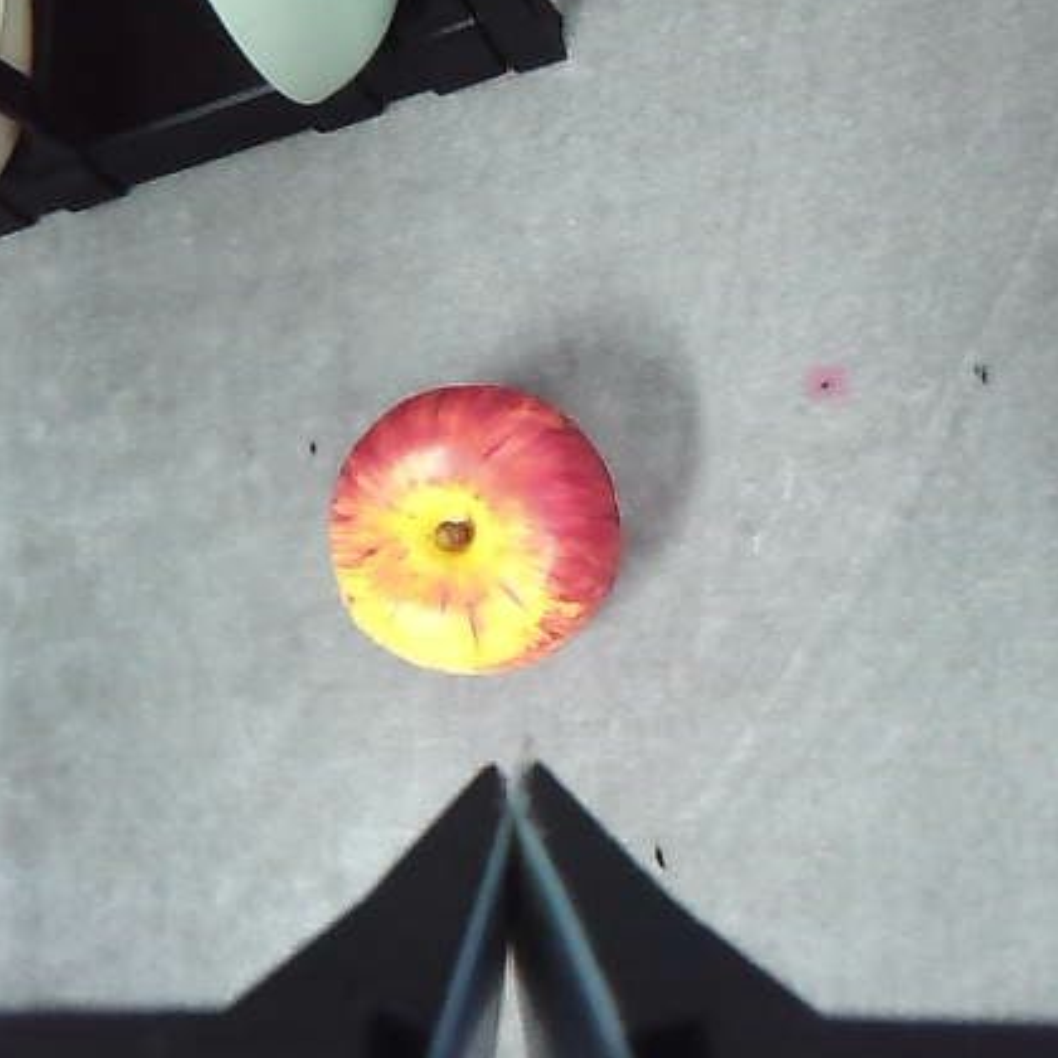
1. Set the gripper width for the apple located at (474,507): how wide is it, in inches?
about 2.8 inches
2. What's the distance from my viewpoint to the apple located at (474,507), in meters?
about 0.272 meters
